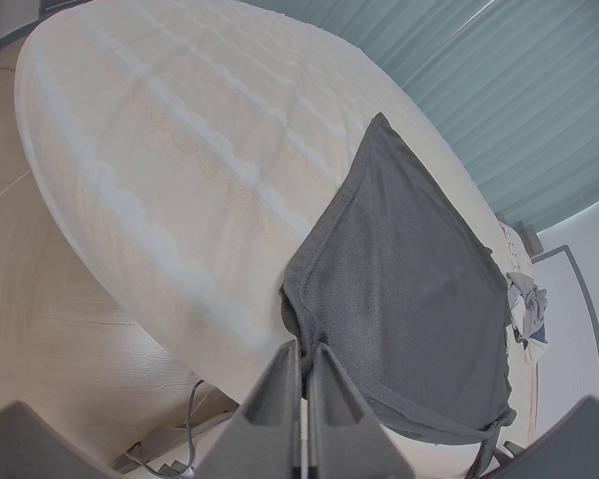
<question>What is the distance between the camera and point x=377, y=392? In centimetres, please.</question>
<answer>12 cm</answer>
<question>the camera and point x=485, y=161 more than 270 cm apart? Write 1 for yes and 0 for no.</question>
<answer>0</answer>
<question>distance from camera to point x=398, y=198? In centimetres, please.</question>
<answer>24 cm</answer>
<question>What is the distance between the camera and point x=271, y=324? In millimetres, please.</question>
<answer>111 mm</answer>
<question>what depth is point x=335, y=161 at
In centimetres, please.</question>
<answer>21 cm</answer>
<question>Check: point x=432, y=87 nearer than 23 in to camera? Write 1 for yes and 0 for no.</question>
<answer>0</answer>
